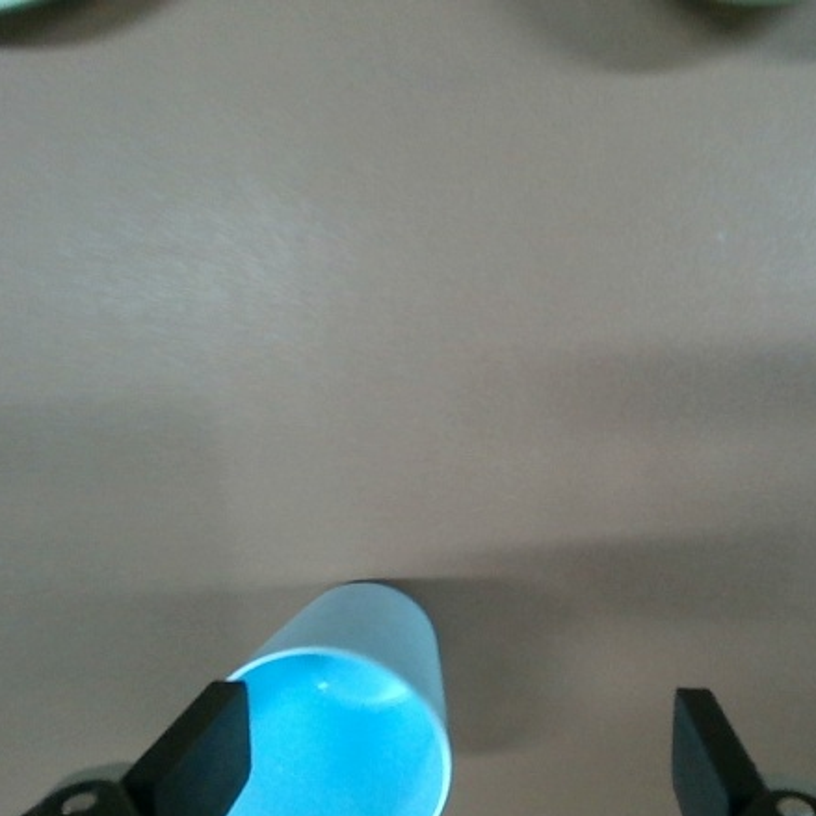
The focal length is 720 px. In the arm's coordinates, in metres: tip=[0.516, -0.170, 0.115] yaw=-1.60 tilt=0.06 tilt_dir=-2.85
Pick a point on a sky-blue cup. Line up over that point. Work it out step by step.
Sky-blue cup: at (350, 772)
Spot straight below the gripper: (475, 564)
Error right in the image ~ -0.046 m
Error up in the image ~ -0.065 m
Image right, in the arm's axes = (cos(yaw), sin(yaw)) = (cos(-1.60), sin(-1.60)) = (-0.029, -1.000)
Image up, in the arm's axes = (-sin(yaw), cos(yaw)) = (1.000, -0.029)
Move = error right * image right + error up * image up = -0.046 * (-0.029, -1.000) + (-0.065) * (1.000, -0.029) = (-0.064, 0.048) m
Target = tip + move = (0.516, -0.170) + (-0.064, 0.048) = (0.452, -0.122) m
Length of the move = sqrt((-0.064)**2 + 0.048**2) = 0.080 m
Lined up before moving (within 0.02 m)? 0.080 >= 0.02, so no
